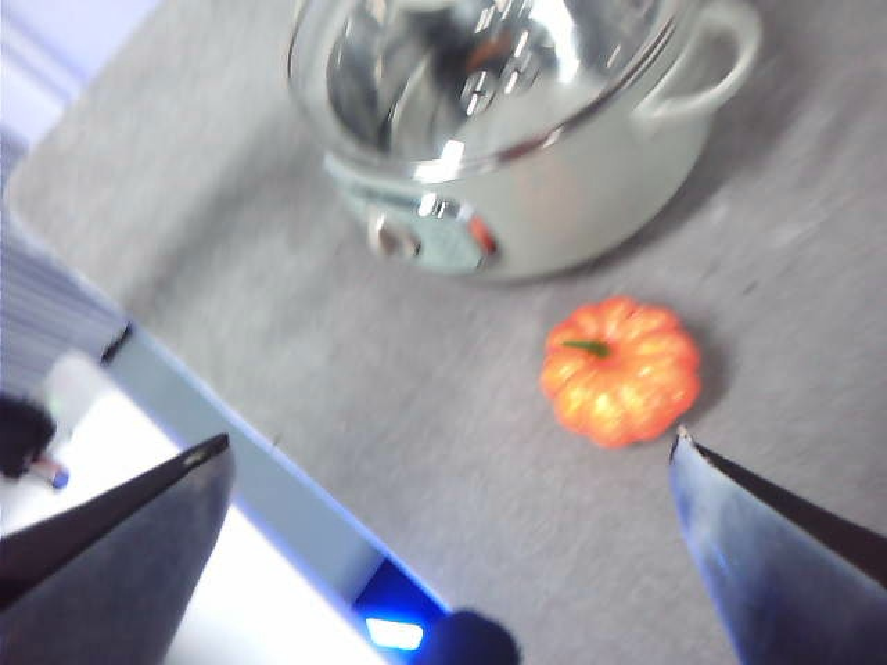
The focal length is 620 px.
Were the wrist camera rolled upside down about its lens axis, would the orange pumpkin show up to the left or right of the lid?
Left.
In a mirrored copy of this image, which would be further left, the lid or the orange pumpkin?
The orange pumpkin.
